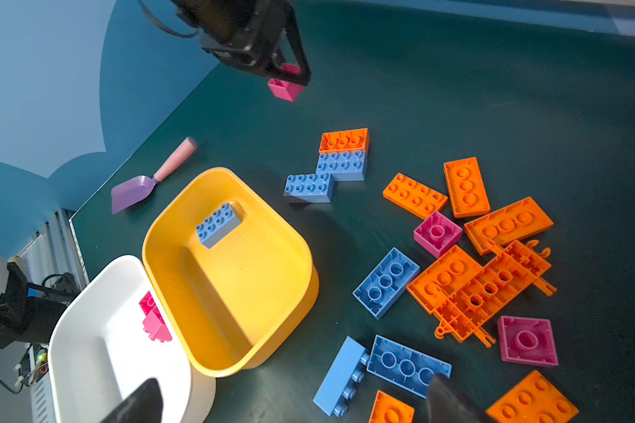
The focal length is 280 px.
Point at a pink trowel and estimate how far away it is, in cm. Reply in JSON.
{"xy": [134, 190], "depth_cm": 55.2}
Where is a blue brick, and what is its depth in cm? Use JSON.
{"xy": [376, 293], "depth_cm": 29.3}
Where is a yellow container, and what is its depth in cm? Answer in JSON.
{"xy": [237, 291], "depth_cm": 37.2}
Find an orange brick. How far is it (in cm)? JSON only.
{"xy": [391, 416], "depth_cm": 24.6}
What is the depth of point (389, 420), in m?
0.246
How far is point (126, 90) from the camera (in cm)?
61.3
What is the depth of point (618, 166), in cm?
26.6
